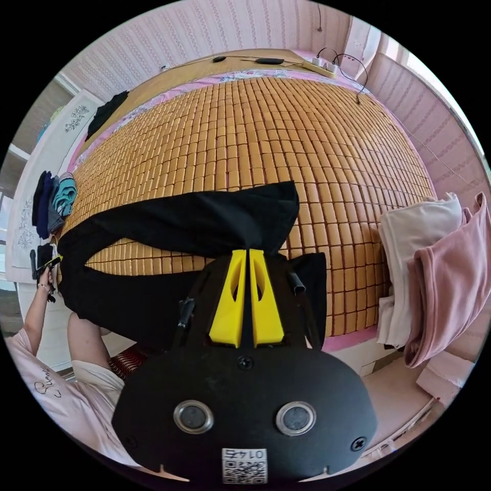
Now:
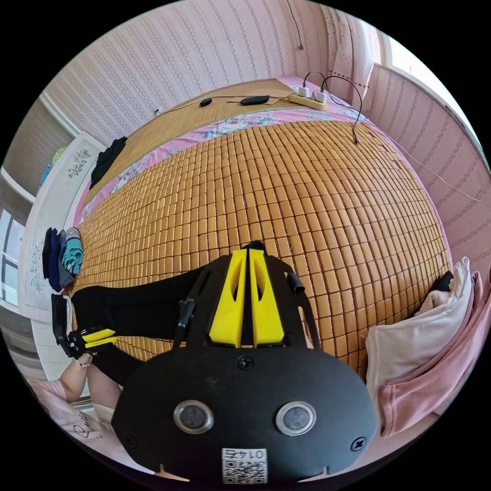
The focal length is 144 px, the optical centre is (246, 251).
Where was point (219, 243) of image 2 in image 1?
[238, 142]
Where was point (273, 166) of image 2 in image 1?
[287, 101]
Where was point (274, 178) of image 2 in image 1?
[288, 107]
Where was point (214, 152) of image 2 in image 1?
[232, 89]
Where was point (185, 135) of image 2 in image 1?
[200, 79]
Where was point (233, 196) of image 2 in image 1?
[251, 114]
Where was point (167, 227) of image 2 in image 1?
[182, 136]
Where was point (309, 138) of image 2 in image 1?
[318, 92]
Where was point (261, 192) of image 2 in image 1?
[277, 113]
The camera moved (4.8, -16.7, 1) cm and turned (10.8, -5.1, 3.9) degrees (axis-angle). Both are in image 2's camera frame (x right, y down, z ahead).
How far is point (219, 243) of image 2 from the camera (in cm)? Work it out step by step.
In image 1: (238, 142)
Lens distortion: too large to triangulate
Estimated depth ≈ 29.1 cm
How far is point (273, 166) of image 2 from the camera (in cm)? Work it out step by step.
In image 1: (287, 101)
Lens distortion: too large to triangulate
Estimated depth ≈ 31.5 cm
